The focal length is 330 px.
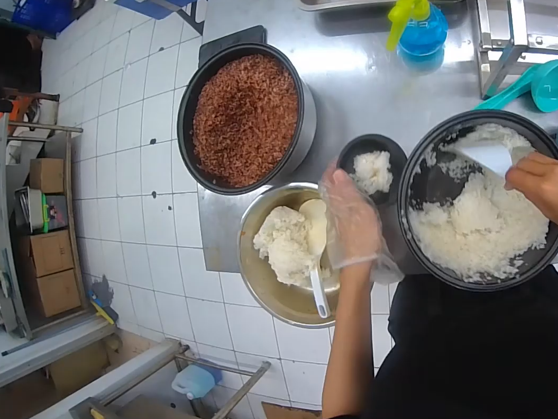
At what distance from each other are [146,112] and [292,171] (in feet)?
5.582

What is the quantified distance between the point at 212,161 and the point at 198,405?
1976 millimetres

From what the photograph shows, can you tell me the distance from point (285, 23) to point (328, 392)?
61.7cm

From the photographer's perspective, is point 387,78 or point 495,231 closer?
point 495,231

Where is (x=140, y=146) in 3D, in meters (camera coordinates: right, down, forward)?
(-0.906, -0.361, 1.907)

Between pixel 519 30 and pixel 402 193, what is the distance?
239 millimetres

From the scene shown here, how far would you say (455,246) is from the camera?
1.416 ft

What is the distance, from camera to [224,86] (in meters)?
0.511

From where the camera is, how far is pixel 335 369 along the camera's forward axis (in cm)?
36.7

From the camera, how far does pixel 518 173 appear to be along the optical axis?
26.0 cm

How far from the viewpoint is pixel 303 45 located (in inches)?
21.63

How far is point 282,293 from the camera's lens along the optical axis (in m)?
0.563

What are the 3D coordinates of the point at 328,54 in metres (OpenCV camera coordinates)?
(0.074, -0.276, 0.532)

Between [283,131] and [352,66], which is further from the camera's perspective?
[352,66]

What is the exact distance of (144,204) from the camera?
1963 millimetres

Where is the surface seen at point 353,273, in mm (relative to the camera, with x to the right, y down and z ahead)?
(80, 72, 352)

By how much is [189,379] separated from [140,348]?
2.865 ft

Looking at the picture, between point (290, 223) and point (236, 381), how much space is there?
1.616 meters

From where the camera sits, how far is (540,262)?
1.017ft

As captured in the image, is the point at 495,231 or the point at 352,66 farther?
the point at 352,66

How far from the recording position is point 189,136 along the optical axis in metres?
0.544
